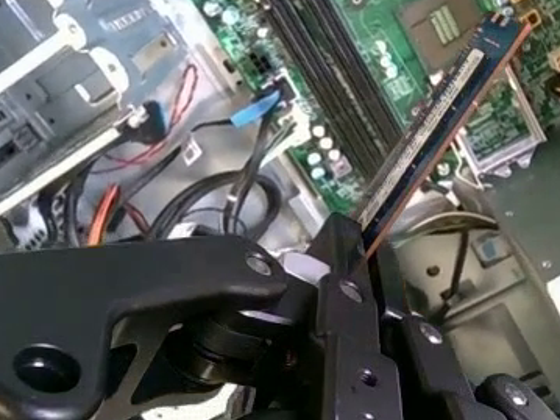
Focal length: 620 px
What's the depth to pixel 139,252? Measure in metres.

0.097 m.

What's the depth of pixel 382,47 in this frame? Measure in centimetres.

37.5 cm.

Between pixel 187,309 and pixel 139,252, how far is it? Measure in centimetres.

1.2 cm.

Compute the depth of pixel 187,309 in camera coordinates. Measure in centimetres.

9.6 cm.

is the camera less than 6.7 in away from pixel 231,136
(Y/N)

N.

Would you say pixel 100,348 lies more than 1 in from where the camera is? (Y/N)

Y.

